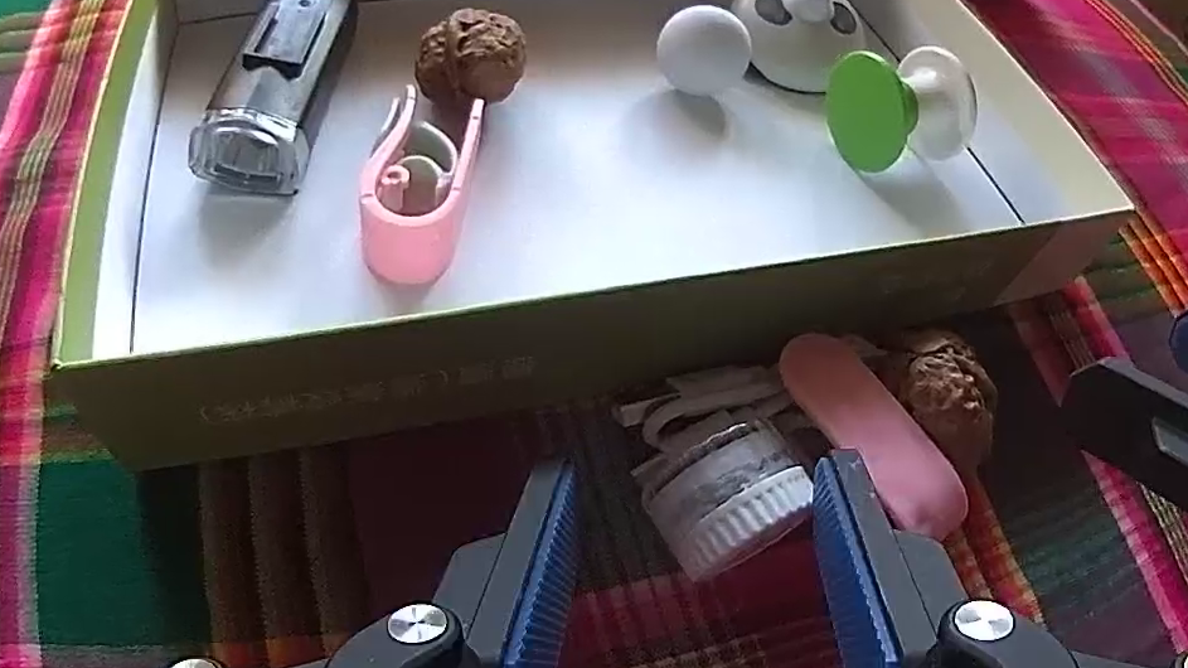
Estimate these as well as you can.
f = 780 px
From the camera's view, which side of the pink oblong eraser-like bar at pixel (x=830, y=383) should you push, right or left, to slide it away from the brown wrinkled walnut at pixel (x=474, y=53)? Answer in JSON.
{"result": "left"}
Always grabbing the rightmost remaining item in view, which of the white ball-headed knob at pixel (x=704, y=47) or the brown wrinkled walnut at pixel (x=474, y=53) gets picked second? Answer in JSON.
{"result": "the brown wrinkled walnut"}
